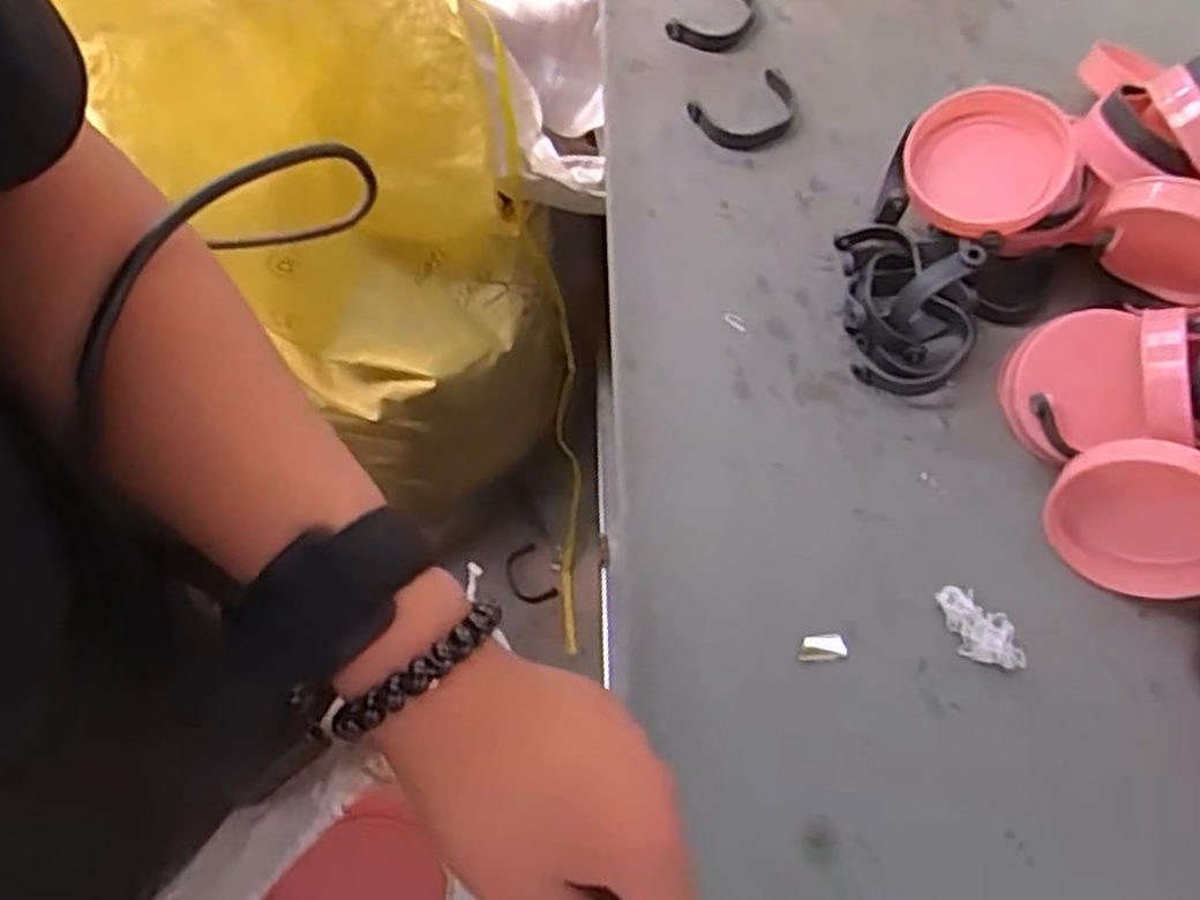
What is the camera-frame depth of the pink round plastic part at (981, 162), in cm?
58.9
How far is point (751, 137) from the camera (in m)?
0.668
